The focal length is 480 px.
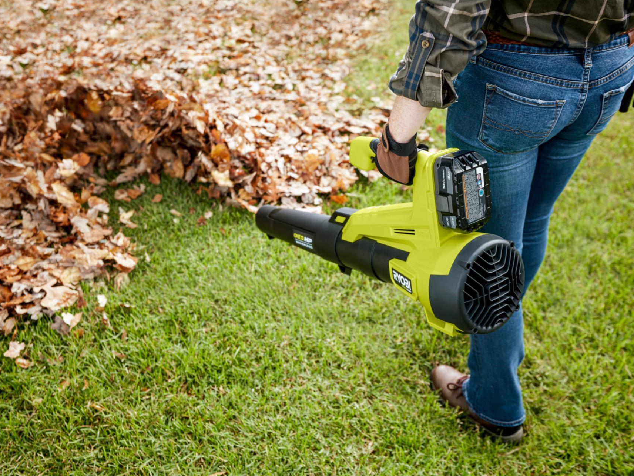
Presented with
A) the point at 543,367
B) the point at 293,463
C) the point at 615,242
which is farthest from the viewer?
the point at 615,242

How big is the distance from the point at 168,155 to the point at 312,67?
2.46m

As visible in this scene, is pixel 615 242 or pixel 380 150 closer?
pixel 380 150

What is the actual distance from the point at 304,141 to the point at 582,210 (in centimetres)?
238

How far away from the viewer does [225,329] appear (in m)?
2.90

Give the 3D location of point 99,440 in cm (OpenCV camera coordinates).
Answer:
(-107, 100, 234)

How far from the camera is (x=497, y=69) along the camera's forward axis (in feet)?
5.09

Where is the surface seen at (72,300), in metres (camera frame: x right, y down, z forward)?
(-1.50, 0.38, 2.92)

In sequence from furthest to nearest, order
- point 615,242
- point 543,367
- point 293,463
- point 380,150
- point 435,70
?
1. point 615,242
2. point 543,367
3. point 293,463
4. point 380,150
5. point 435,70

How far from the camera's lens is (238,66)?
17.4ft

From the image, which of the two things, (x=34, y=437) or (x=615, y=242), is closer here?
(x=34, y=437)

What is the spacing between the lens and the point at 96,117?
383 centimetres

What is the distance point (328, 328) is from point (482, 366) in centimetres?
99

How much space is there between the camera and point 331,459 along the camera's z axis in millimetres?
2338

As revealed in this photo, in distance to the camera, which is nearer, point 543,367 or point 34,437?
point 34,437

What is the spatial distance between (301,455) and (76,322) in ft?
5.06

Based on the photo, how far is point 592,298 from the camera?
3.25 meters

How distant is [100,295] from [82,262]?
0.95 feet

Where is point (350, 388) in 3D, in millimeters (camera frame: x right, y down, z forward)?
(185, 827, 2650)

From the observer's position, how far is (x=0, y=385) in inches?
98.6

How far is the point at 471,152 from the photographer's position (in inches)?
64.3

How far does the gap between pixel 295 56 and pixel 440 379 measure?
4.41m

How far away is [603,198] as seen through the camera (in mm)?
4079
